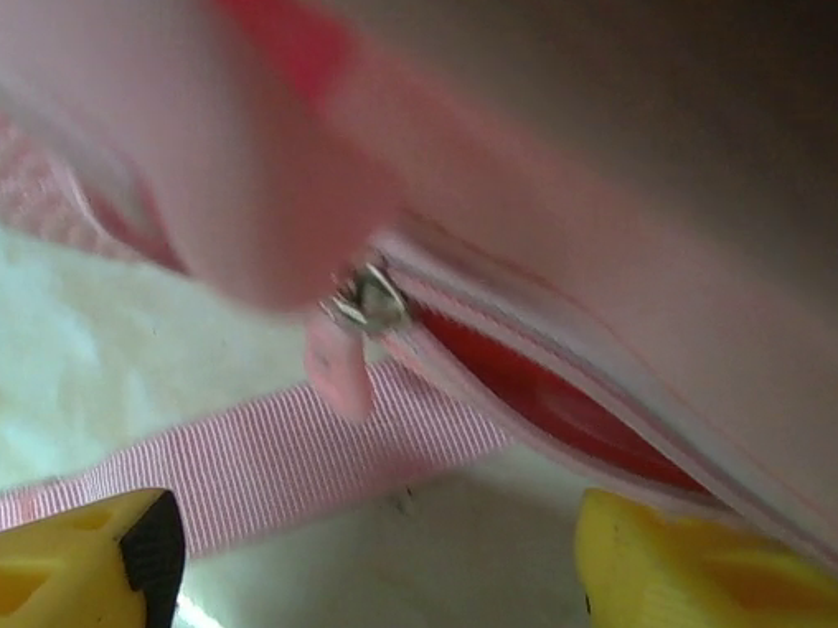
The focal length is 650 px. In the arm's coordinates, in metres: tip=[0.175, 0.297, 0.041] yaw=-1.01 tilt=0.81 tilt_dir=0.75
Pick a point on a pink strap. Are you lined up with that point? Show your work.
Pink strap: at (243, 475)
Spot straight below the gripper: (410, 516)
Gap right in the picture ≈ -0.034 m
Gap up in the picture ≈ 0.007 m
Picture right, in the arm's axes = (cos(yaw), sin(yaw)) = (cos(-1.01), sin(-1.01)) = (0.532, -0.847)
Picture up, in the arm's axes = (-sin(yaw), cos(yaw)) = (0.847, 0.532)
Move = gap right × picture right + gap up × picture up = -0.034 × (0.532, -0.847) + 0.007 × (0.847, 0.532) = (-0.012, 0.033) m
Target = tip + move = (0.175, 0.297) + (-0.012, 0.033) = (0.163, 0.330) m
Length of the move = √((-0.012)² + 0.033²) = 0.035 m
Lined up (within 0.02 m)? 0.035 ≥ 0.02, so no
